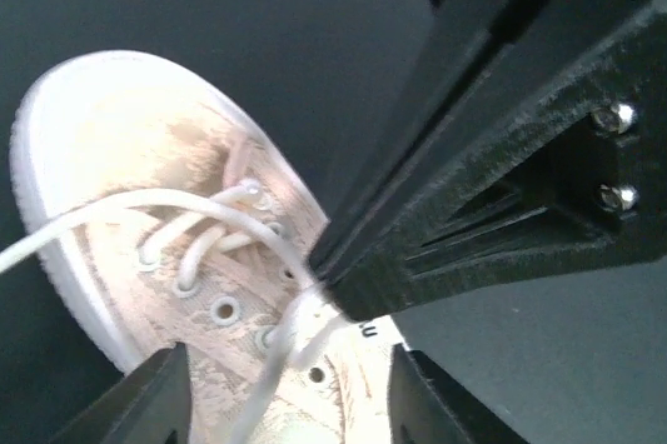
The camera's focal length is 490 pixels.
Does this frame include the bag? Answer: No.
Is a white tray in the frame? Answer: No.
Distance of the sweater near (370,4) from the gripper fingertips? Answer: The camera can't see the sweater from here.
